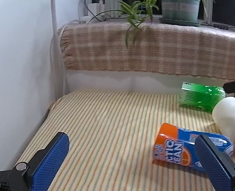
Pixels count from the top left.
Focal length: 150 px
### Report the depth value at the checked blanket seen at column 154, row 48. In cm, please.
The camera is 38.3 cm from the checked blanket seen at column 154, row 48.

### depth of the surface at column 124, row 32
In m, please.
0.375 m from the camera.

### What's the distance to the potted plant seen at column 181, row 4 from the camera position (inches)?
Somewhere near 15.0 in.

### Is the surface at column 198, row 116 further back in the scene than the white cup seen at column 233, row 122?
yes

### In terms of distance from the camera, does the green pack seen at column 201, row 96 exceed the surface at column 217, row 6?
no

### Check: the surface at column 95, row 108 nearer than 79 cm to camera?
yes

